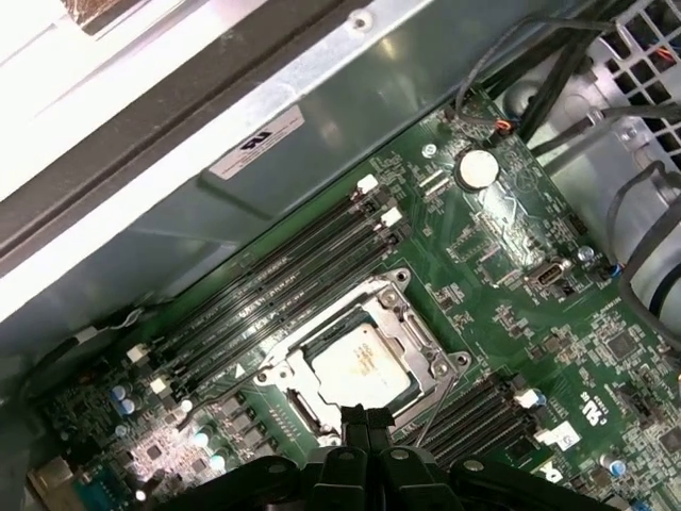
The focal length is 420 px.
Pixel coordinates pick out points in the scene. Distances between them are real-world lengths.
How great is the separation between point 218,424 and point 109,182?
7.28 inches

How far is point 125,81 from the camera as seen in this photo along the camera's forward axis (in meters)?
0.255

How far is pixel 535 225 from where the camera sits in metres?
0.227

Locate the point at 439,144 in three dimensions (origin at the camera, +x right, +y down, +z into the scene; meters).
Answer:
(0.054, -0.063, 0.228)

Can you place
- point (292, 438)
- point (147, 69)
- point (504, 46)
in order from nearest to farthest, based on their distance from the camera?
point (504, 46), point (292, 438), point (147, 69)

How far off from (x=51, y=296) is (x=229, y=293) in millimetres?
105

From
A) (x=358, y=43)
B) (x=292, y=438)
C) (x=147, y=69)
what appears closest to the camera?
(x=358, y=43)

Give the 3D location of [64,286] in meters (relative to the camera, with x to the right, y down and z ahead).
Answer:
(-0.086, 0.008, 0.130)

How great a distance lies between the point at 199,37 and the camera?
25.4cm

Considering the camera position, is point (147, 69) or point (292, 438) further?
point (147, 69)

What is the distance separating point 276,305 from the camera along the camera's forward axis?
22.8cm

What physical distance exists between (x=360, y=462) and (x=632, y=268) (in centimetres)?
17.0

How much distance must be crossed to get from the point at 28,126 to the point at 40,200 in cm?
23.3

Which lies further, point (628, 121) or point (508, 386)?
point (628, 121)

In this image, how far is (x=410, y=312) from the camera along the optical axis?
22.3cm

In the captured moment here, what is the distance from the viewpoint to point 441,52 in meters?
0.154

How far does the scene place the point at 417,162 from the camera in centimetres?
22.8

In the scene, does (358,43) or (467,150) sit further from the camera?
(467,150)

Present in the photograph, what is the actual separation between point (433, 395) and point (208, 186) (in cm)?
16.5

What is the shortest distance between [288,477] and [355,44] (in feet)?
0.320

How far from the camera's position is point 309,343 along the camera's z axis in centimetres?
22.6

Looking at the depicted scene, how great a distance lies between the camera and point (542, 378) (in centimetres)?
22.7

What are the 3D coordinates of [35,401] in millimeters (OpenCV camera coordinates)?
(-170, 78, 232)
